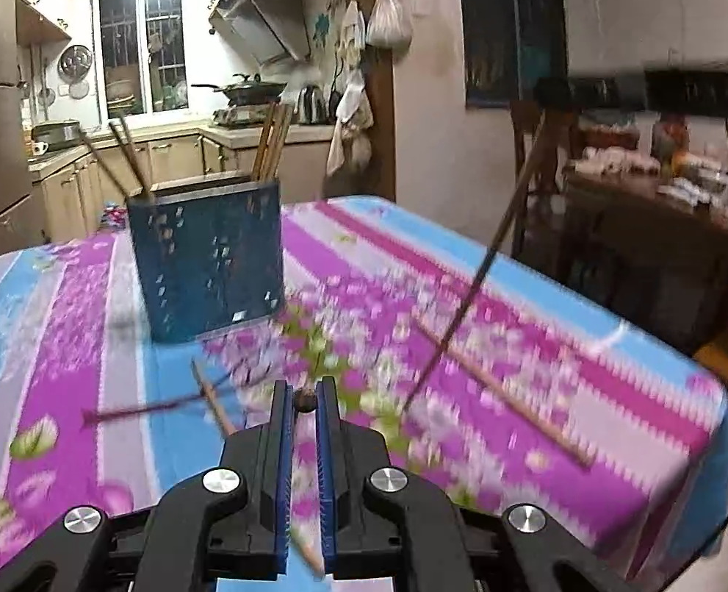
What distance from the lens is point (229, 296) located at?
419mm

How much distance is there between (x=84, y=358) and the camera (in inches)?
14.66

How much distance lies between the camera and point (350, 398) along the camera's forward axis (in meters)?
0.345

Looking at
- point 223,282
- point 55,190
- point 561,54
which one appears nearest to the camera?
point 223,282

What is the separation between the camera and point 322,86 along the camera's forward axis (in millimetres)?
2139

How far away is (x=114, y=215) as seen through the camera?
265.2 centimetres

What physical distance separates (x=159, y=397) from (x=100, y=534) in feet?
0.984

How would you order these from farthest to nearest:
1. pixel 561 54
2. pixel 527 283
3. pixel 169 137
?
1. pixel 169 137
2. pixel 561 54
3. pixel 527 283

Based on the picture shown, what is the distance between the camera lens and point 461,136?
5.963ft

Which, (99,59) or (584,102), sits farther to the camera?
(99,59)

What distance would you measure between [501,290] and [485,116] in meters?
1.581

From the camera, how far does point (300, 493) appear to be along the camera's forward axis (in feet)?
0.849

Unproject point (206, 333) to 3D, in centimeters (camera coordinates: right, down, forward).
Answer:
(-15.2, 3.8, 42.0)

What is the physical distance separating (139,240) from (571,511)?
0.397 metres

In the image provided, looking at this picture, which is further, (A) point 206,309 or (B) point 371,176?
(B) point 371,176

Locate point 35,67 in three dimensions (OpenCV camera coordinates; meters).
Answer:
(-2.442, -1.739, 2.434)

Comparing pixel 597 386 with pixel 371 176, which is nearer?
pixel 597 386

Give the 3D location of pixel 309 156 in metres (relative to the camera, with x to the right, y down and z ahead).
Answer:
(-0.223, -0.591, 1.848)

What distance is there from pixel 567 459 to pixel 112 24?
3.961 metres

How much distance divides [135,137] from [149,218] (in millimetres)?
2981

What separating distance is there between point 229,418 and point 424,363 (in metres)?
0.170

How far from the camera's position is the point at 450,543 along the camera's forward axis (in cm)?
6.7

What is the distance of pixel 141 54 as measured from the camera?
2950 mm
